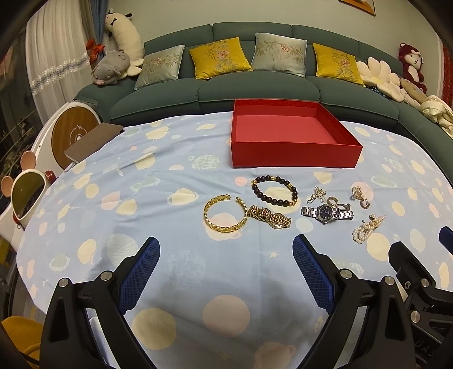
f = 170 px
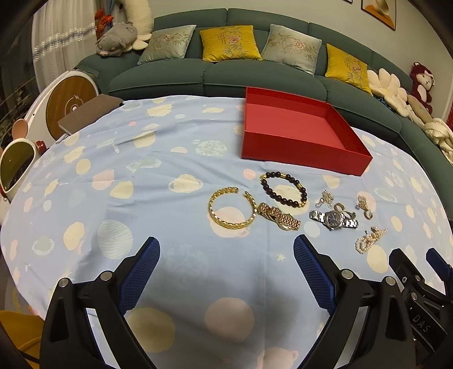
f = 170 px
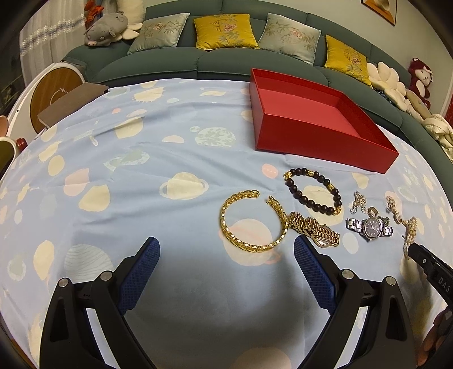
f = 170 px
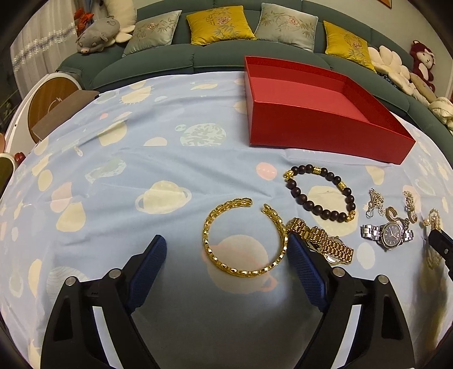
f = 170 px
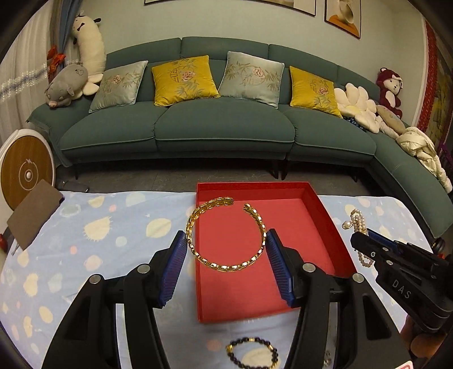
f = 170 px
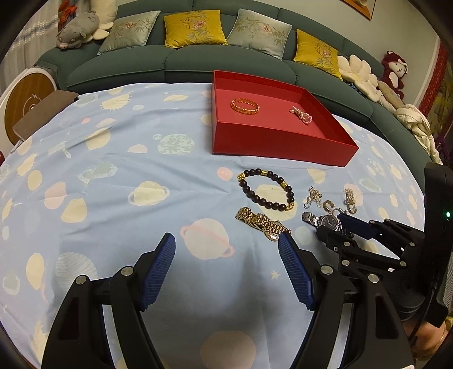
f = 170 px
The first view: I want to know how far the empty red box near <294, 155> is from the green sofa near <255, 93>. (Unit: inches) 29.2
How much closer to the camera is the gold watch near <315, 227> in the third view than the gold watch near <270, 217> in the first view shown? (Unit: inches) 2.8
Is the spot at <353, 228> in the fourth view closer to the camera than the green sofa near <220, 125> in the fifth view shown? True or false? true
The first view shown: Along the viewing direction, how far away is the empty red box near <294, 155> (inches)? 10.5
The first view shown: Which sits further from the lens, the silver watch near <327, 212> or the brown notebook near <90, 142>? brown notebook
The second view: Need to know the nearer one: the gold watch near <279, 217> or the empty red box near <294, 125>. gold watch
